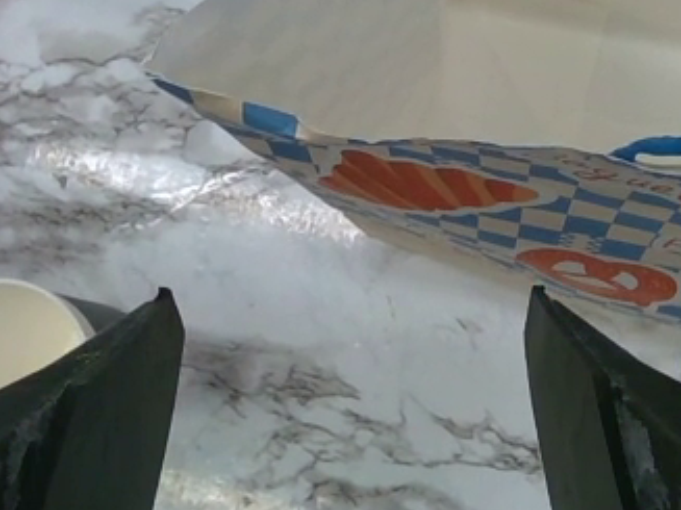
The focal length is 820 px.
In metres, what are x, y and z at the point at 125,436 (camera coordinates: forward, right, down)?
(0.121, -0.031, 0.026)

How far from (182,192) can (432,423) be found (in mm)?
185

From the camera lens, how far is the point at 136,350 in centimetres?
12.5

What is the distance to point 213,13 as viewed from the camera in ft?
0.546

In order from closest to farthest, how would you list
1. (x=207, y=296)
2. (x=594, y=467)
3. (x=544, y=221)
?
(x=594, y=467), (x=544, y=221), (x=207, y=296)

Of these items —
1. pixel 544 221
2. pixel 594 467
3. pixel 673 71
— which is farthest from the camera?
pixel 673 71

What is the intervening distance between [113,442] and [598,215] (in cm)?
14.3

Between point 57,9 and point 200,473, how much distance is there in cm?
28.1

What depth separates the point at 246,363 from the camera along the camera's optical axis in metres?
0.443

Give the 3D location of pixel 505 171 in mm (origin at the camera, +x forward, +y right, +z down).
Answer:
(203, 41, -21)

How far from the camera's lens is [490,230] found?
0.791 ft

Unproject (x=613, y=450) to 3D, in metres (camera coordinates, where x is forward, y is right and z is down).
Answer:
(0.092, 0.031, 0.022)

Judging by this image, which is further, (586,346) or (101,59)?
(101,59)

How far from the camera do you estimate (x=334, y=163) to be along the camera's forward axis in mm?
223

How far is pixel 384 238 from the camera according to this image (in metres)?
0.428

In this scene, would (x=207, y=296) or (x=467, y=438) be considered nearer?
(x=467, y=438)

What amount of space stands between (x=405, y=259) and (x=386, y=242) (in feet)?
0.044

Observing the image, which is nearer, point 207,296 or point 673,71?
point 673,71

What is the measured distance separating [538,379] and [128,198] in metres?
0.367

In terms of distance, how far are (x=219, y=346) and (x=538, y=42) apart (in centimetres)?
23.5

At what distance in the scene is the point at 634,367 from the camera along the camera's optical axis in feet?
0.350

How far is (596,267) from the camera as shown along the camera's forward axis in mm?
246

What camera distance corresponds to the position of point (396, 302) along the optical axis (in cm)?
42.9
